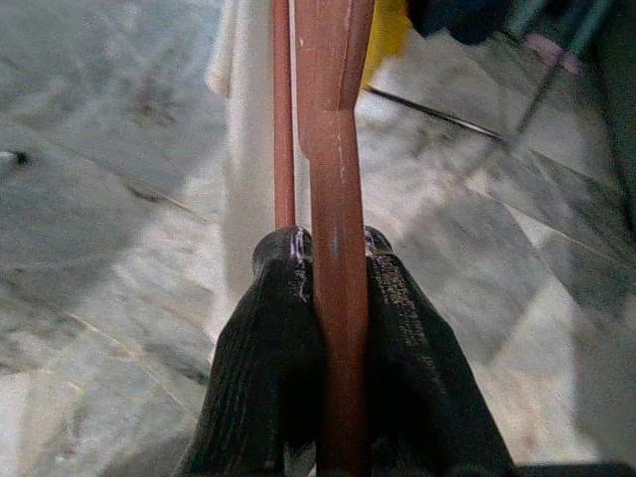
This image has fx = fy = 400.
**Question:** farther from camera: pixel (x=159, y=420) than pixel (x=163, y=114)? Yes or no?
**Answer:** no

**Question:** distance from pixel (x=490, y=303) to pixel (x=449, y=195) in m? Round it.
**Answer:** 0.31 m

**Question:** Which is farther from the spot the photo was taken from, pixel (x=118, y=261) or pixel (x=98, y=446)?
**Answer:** pixel (x=118, y=261)

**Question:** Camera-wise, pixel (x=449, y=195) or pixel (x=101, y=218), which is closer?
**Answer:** pixel (x=101, y=218)

